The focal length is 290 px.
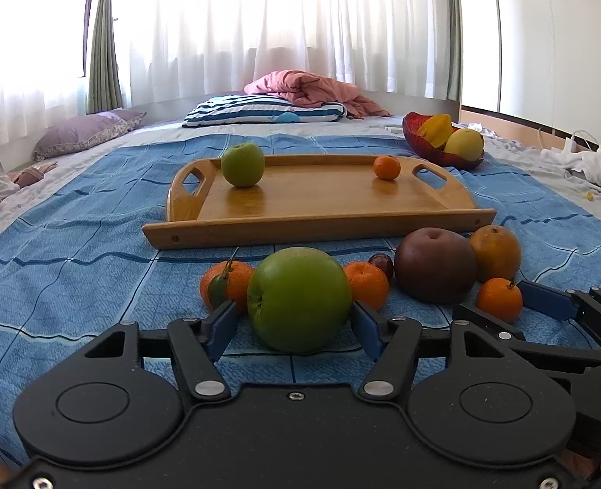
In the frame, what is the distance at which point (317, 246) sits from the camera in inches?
10.14

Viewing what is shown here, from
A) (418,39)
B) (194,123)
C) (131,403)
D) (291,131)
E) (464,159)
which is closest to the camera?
(131,403)

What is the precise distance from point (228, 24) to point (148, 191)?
1522 mm

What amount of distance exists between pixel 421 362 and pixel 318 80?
1199 mm

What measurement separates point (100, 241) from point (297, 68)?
5.331 feet

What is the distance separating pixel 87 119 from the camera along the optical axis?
101.2 centimetres

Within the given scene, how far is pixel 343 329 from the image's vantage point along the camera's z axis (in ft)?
0.55

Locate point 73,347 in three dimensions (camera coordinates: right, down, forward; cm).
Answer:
(-14.3, 6.6, 13.1)

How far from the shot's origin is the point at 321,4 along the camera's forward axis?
1285mm

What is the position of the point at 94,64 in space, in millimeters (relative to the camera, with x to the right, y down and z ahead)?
(-1160, -1001, 1061)

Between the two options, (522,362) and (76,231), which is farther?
(76,231)

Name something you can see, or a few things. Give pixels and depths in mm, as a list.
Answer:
- large round green apple (299, 298): 135 mm
- blue patterned blanket (85, 262): 223 mm
- wooden handled tray (317, 227): 256 mm

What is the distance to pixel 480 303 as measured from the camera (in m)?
0.17

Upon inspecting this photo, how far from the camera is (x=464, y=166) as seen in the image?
533 millimetres

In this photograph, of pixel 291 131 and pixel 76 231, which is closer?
pixel 76 231

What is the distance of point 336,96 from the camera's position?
115.7 centimetres

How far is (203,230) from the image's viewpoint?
0.792ft

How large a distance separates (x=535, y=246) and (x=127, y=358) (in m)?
0.36
